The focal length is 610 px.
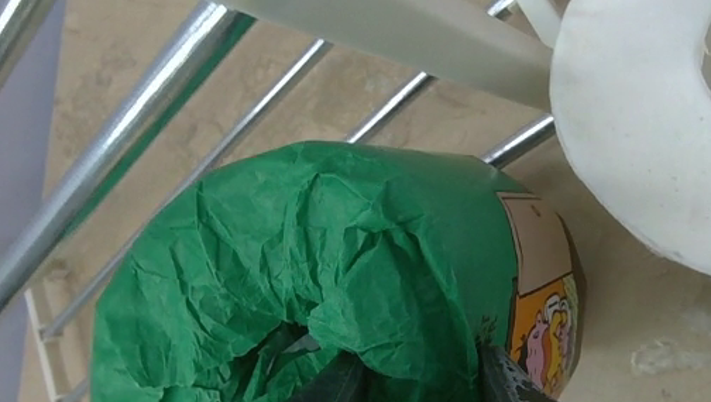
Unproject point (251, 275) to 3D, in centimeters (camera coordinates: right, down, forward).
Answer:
(-2.4, 1.8, 15.0)

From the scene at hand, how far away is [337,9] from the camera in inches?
4.66

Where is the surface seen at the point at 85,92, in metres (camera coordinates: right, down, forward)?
(-0.224, -0.091, 0.546)

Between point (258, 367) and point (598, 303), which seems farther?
point (598, 303)

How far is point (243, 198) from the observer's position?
0.150 meters

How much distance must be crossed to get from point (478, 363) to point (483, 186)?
0.172 feet

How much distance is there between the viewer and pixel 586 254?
257 millimetres

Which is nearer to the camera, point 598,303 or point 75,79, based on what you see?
point 598,303

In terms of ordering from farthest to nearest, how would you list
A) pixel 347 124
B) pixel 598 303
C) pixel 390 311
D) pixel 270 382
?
pixel 347 124, pixel 598 303, pixel 270 382, pixel 390 311

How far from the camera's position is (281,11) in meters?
0.113

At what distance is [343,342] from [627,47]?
0.103m

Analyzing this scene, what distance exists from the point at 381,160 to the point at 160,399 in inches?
3.36

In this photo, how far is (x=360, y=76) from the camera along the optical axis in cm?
34.5

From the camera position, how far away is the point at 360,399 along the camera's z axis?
0.109 m

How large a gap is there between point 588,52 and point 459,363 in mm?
90

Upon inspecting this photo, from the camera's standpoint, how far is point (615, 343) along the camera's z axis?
0.812ft

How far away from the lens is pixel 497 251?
0.470 feet

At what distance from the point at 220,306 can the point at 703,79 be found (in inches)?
5.12

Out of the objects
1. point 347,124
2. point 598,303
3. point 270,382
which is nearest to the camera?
point 270,382

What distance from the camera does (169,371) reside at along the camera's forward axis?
16.1cm

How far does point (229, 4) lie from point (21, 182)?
22.11 inches

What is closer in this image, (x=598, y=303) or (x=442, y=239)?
(x=442, y=239)

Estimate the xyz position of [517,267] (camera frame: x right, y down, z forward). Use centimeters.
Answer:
(4.0, 1.7, 14.9)
